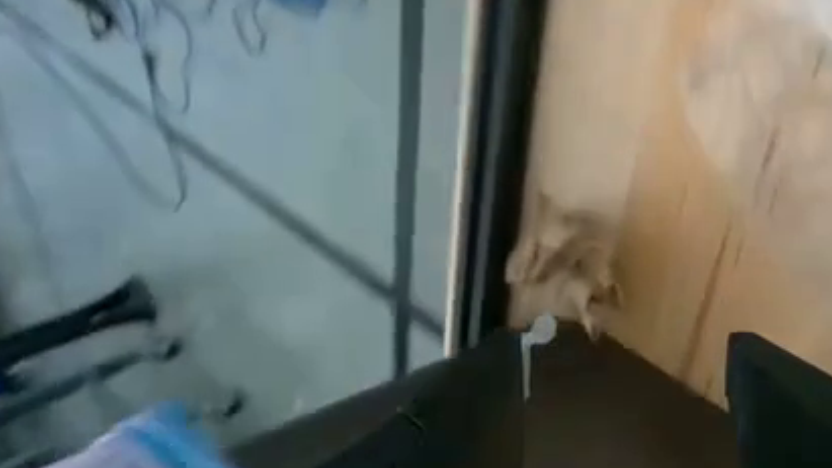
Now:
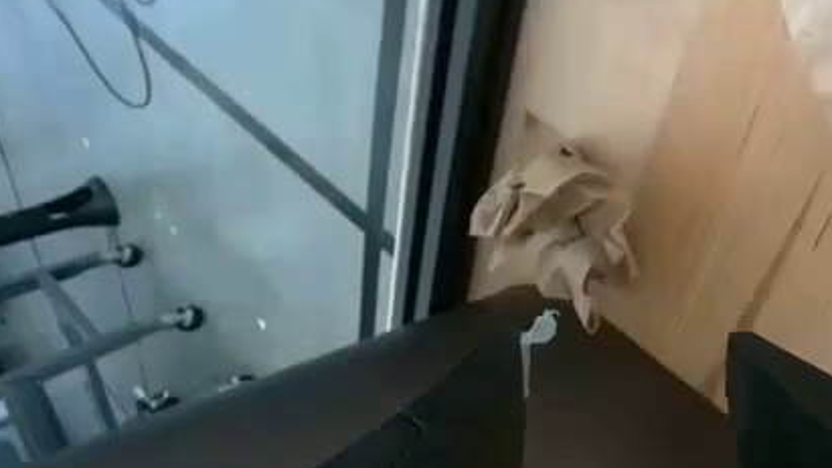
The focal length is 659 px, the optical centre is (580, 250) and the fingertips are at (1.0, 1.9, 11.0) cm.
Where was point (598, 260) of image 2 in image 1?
[595, 288]
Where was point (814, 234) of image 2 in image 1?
[732, 261]
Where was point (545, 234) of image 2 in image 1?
[558, 275]
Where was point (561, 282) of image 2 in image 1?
[571, 306]
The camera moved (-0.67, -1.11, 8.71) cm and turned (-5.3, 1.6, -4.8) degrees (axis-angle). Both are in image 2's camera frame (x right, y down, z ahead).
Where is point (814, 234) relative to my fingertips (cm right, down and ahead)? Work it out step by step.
In image 1: (732, 261)
Lens distortion: small
With the camera's turn undone = (732, 261) rotated by (5.3, -1.6, 4.8) degrees = (714, 212)
Shift in x = 714 - 814 = -100 px
Pixels from centre = 714 - 580 = 134 px
Depth = (focal length · move right - pixels from centre · move ahead) / shift = (659 · (-0.67) - 134 · 8.71) / (-100) = (-441.53 - 1167.14) / (-100) = -1608.67 / (-100) = 16.1 cm
Right of the camera = (x - centre x) · depth / focal length = (814 - 580) · 16.1 / 659 = 5.7 cm
Down from the camera = (y - centre y) · depth / focal length = (234 - 250) · 16.1 / 659 = -0.4 cm
From the fingertips = (right, down, depth) - fingertips = (5.7, -0.4, 16.1) - (1.0, 1.9, 11.0) = (4.7, -2.3, 5.1) cm
Between the fingers? no
